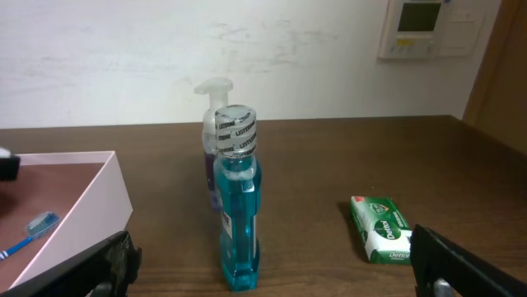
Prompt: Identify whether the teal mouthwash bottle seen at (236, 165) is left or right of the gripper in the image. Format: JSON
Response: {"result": "left"}

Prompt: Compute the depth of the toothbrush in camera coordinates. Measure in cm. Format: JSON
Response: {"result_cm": 31.6}

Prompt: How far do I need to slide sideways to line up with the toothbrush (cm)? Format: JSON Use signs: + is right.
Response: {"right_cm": -26.2}

